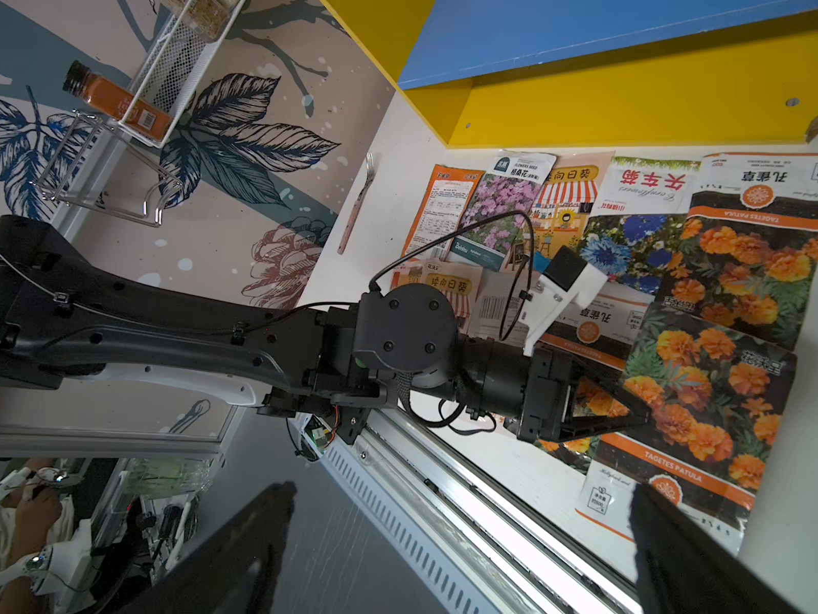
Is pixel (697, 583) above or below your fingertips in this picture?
below
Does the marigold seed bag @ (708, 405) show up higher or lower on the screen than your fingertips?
higher
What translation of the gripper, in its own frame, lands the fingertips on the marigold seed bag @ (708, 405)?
right: 19.9 cm, down: 10.2 cm, forward: 15.1 cm
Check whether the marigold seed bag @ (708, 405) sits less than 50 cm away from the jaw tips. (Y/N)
Y
